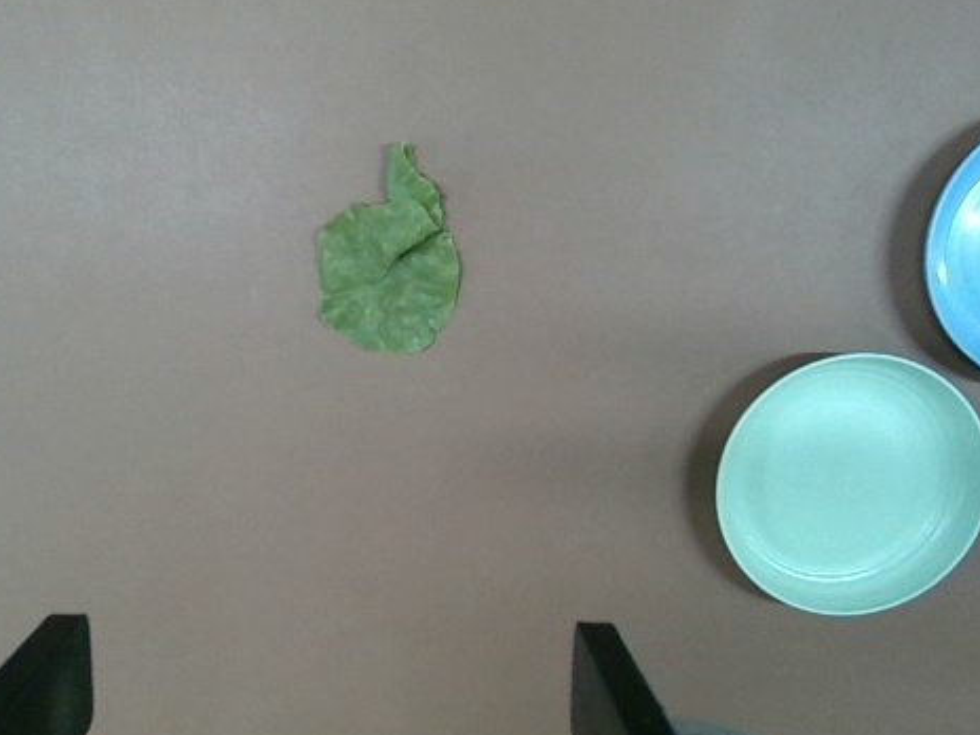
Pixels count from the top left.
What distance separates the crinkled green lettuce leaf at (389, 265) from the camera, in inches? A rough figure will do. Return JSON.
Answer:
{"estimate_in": 23}
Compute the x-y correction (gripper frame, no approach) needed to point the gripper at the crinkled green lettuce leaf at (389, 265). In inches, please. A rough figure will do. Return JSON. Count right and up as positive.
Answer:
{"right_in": 1, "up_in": 3}
